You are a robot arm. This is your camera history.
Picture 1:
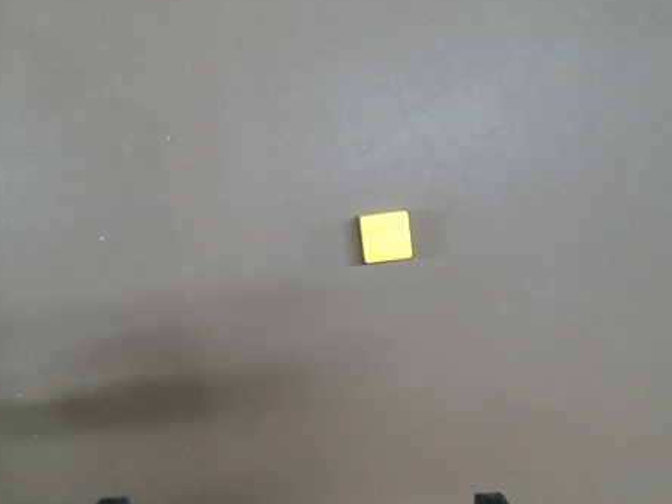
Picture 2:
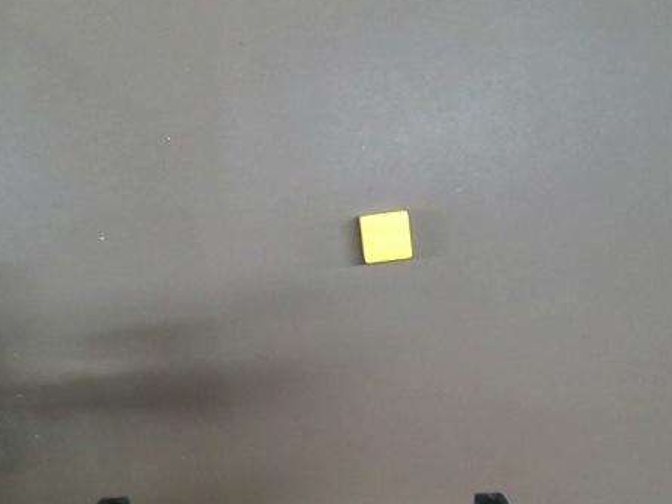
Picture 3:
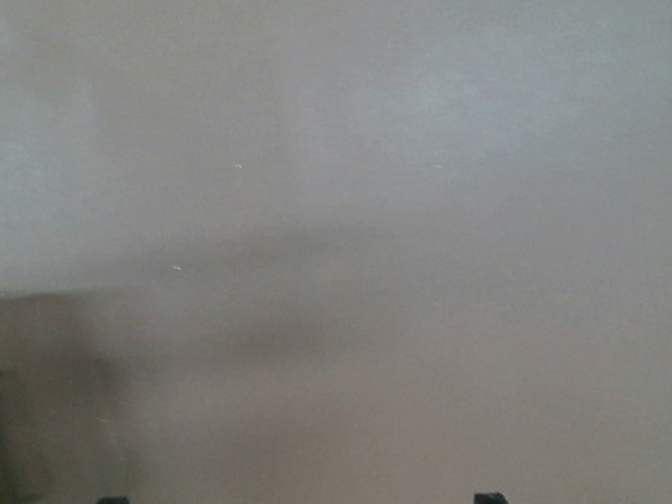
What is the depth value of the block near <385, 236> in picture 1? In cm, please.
around 63.3 centimetres
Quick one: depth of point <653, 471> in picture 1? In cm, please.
around 68.1 centimetres
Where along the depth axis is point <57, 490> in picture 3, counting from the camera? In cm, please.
around 72.8 centimetres
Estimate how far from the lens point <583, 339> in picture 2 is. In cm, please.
around 66.8 centimetres
